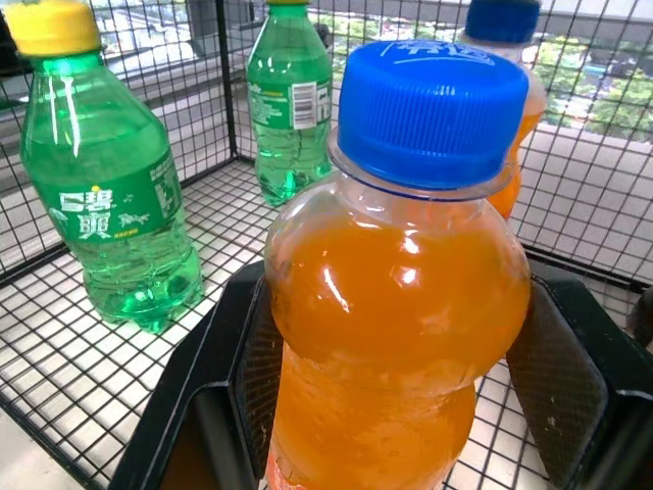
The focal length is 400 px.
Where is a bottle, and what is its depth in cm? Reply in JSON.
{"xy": [398, 296], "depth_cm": 6.8}
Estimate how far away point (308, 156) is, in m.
0.33
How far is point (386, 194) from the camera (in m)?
0.07
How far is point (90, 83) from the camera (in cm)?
17.3
